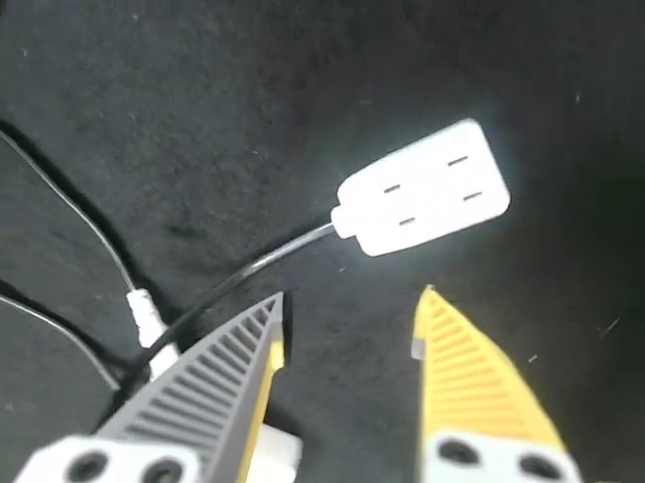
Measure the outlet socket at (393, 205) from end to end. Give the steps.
Physical span ≈ 5.6 cm
Endpoints: (337, 231), (495, 161)
Apparent span = √((495 - 337)² + (231 - 161)²) = 173 px
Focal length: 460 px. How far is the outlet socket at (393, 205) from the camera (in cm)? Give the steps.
Depth = focal length · physical span / apparent span = 460 · 5.6 / 173 = 14.9 cm
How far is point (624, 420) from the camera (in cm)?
17.2
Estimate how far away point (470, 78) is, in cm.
15.5
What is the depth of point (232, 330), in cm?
11.0
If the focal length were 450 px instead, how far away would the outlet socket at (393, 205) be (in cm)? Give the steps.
Depth = focal length · physical span / apparent span = 450 · 5.6 / 173 = 14.6 cm
